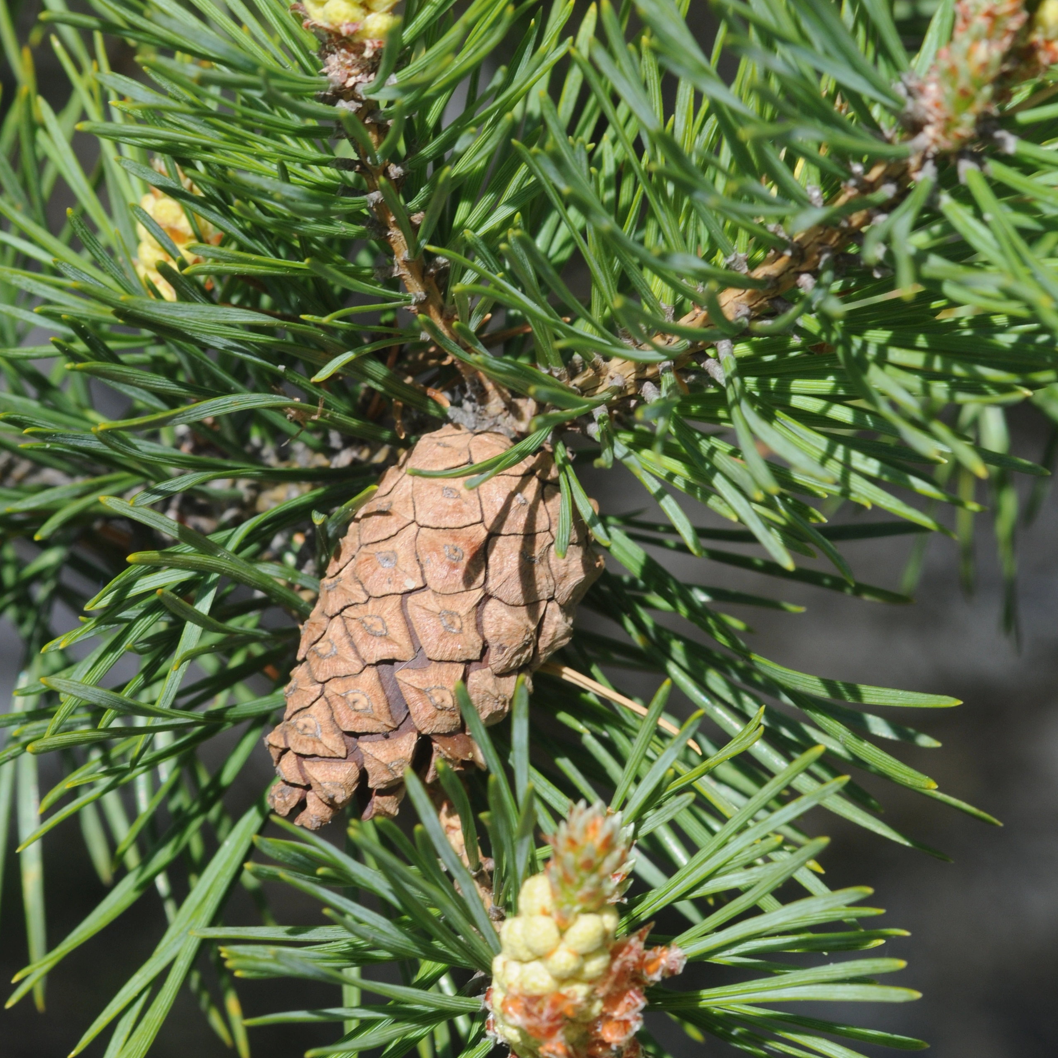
depth from camera for the brown pine cone @ 425,623 The brown pine cone @ 425,623 has a depth from the camera of 15.0 cm.
Checking: how far is the point at 361,775 from the brown pine cone @ 425,623? From the point at 361,775 to the brown pine cone @ 425,623 it is 1.8 cm.
What distance is the point at 575,1005 from the camera at? The camera is separated from the point at 575,1005 by 13.6 cm.
What's the depth of the point at 628,449 in this frame? The camera sees the point at 628,449 at a depth of 15.4 cm.
Range to the point at 361,775? The point at 361,775 lies at roughly 15.3 cm from the camera.
